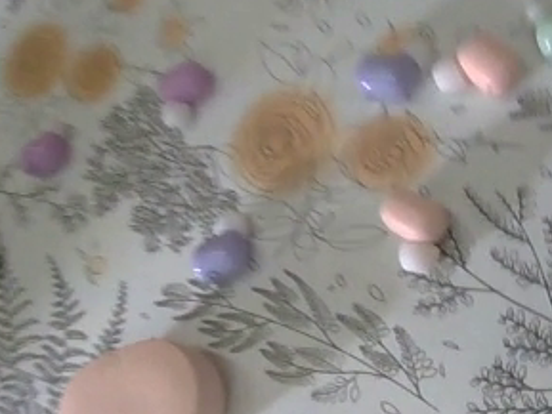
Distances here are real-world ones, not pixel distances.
What distance separates pixel column 482, row 357 from pixel column 277, row 65? Roughly is fine. Reply in plain English.

roughly 5 inches

Compute the depth of pixel column 277, row 65 in camera coordinates. Roughly is fine. Reply in plain English.

11 inches, roughly.

Of pixel column 379, row 374 and pixel column 197, row 10, which lies nearer to the camera? Reply in plain English.

That's pixel column 379, row 374.

Is it pixel column 442, row 227 or pixel column 205, row 153 that's farther from the camera? Reply in plain English.

Pixel column 205, row 153.

What's the camera's distance to pixel column 482, row 357? Roughly is fine. Reply in plain English.

About 9 inches.

Depth estimate for pixel column 90, row 380, please. Roughly is fine. Reply in plain English.

I'd estimate 10 inches.

